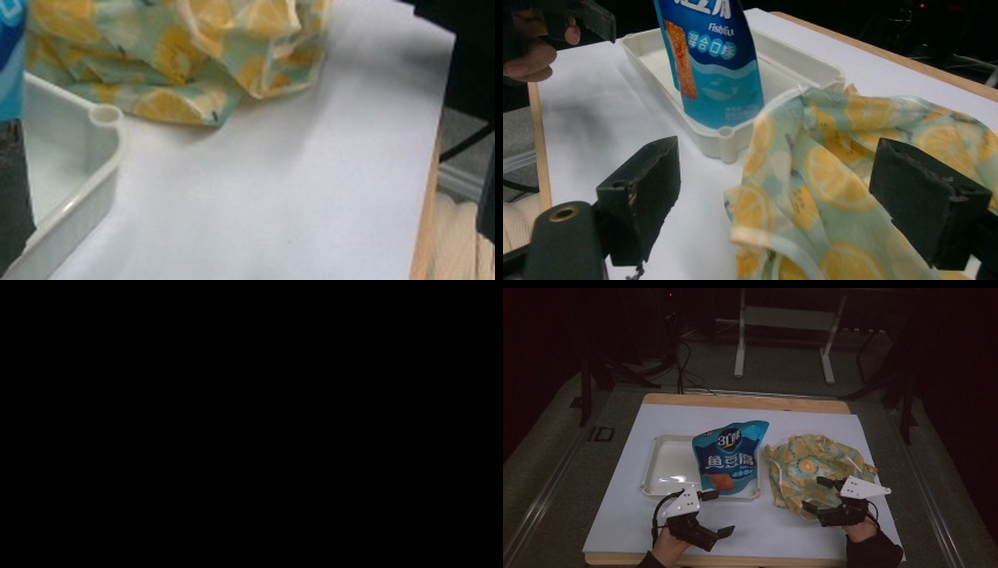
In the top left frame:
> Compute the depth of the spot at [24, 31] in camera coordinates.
Roughly 171 millimetres from the viewpoint.
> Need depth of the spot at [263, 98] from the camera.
Looks like 327 millimetres.
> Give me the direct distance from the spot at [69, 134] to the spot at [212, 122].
About 79 millimetres apart.
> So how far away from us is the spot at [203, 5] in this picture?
Around 245 millimetres.
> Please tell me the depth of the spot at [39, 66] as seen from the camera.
Maybe 284 millimetres.
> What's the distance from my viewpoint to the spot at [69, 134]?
About 235 millimetres from the camera.
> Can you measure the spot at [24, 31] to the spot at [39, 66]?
approx 123 millimetres
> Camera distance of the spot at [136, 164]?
Around 254 millimetres.
